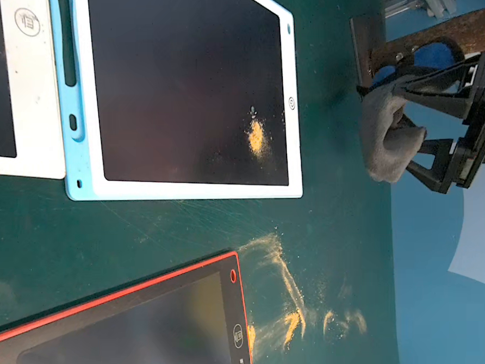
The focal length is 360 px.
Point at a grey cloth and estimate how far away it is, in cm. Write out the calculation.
Location: (392, 145)
Opposite edges: (376, 88), (403, 172)
Size in pixels = √((403 - 376)² + (172 - 88)²) = 88 px
Physical size ≈ 9.7 cm
Distance = focal length · physical size / size in pixels = 360 · 9.7 / 88 = 39.7 cm
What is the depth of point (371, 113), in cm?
42.0
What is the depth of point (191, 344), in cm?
28.4
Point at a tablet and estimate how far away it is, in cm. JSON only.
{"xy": [174, 52], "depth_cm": 27.2}
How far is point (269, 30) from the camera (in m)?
0.364
